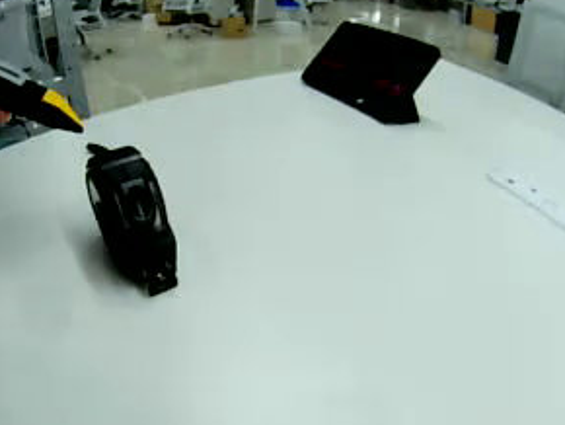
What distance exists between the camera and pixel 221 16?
4278 millimetres

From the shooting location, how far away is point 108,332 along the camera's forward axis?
25.2 centimetres

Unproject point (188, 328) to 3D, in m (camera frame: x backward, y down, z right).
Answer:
(-0.263, 0.078, -0.062)

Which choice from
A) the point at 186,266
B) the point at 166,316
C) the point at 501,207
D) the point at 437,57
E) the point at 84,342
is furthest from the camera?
the point at 437,57

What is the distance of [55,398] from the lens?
0.203 metres

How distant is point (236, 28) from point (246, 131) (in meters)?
4.126

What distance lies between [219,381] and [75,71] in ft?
3.128

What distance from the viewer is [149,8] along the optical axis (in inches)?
180.15

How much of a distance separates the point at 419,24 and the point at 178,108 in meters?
5.137

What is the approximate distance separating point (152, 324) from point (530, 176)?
0.518 metres

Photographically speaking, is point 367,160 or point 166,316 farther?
point 367,160

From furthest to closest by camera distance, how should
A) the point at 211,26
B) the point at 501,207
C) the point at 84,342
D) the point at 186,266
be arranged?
the point at 211,26 > the point at 501,207 > the point at 186,266 > the point at 84,342

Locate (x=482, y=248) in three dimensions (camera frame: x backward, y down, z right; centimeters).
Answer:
(-36.1, 3.0, 19.3)

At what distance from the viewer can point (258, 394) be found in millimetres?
227

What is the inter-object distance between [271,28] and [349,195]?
447.7 centimetres

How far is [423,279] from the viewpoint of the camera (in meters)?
0.322

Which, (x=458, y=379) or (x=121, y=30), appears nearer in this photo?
(x=458, y=379)

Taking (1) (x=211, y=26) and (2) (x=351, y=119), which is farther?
(1) (x=211, y=26)

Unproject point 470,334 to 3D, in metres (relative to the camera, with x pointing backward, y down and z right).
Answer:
(-0.278, 0.086, 0.145)

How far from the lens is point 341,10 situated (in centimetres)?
498.8

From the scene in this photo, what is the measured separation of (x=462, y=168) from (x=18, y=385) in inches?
20.25

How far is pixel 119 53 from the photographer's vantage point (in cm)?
362.5

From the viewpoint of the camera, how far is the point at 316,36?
423.2 centimetres
